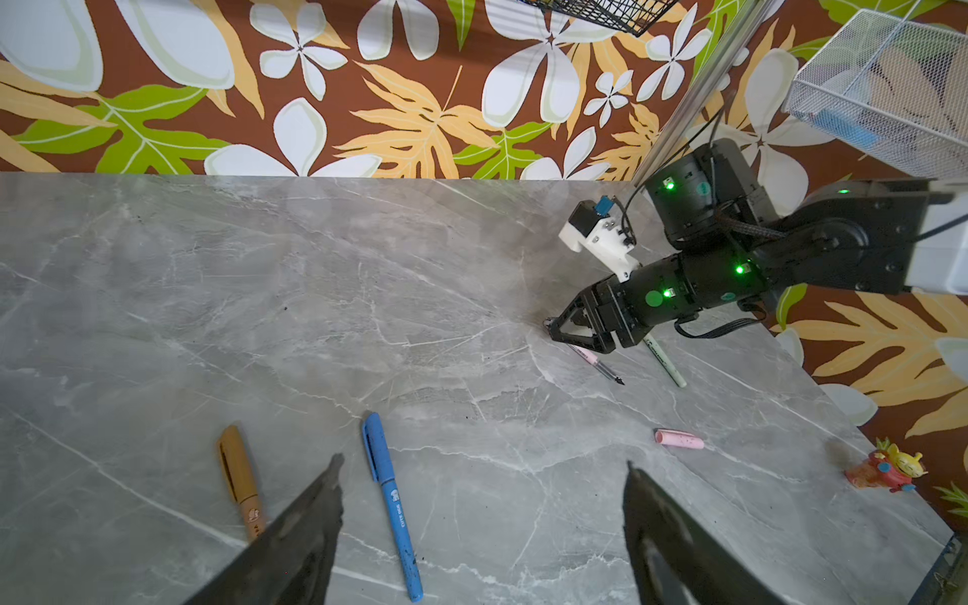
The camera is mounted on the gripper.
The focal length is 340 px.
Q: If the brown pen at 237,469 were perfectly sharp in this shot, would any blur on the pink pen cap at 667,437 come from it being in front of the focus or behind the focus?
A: behind the focus
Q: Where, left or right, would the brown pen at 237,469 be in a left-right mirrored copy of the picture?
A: right
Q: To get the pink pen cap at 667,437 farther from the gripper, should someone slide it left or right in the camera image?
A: right
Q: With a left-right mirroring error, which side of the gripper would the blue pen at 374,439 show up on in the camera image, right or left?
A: right
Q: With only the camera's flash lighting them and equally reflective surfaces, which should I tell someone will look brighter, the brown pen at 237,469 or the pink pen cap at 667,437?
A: the brown pen
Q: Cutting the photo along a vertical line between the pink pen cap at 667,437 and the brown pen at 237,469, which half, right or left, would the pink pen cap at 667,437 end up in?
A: right
